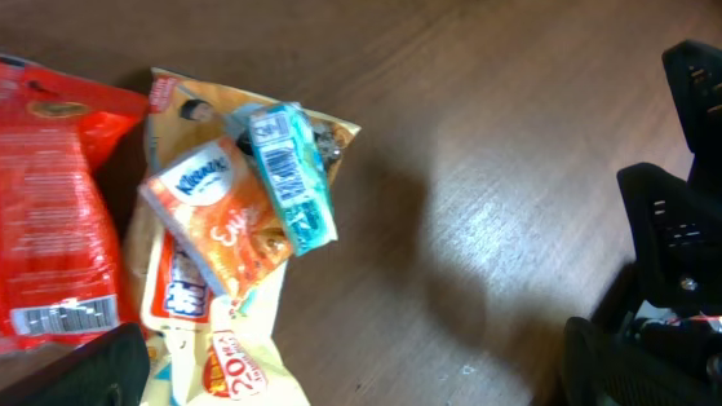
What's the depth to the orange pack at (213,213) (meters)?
0.207

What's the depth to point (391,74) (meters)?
0.352

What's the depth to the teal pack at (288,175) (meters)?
0.203

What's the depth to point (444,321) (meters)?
0.341

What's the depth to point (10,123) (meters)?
0.199

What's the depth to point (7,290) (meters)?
0.198

